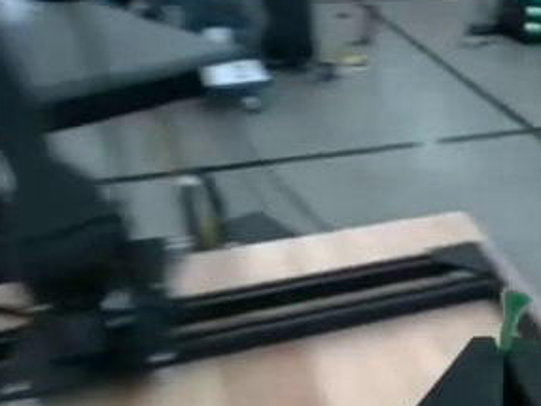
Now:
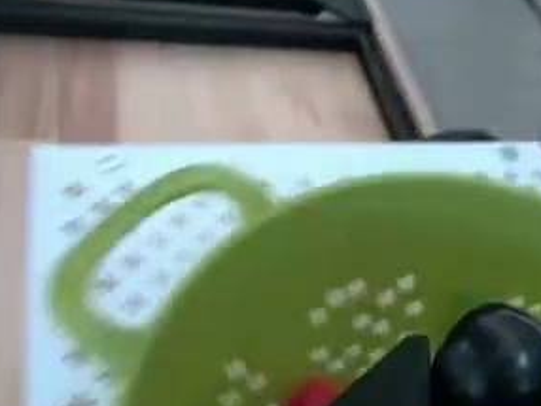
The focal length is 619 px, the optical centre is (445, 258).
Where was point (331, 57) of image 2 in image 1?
[469, 306]
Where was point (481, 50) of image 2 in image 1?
out of view
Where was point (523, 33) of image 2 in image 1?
out of view
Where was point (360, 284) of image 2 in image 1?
out of view
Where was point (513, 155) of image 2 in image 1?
out of view
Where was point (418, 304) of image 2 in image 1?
out of view
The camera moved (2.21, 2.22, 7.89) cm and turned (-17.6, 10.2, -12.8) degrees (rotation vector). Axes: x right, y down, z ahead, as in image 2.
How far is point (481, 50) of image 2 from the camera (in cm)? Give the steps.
Same point in image 1: out of view, so can't triangulate
Depth by eye ≈ 211.8 cm
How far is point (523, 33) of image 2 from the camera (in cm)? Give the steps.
Same point in image 1: out of view, so can't triangulate
Depth by eye ≈ 226.5 cm
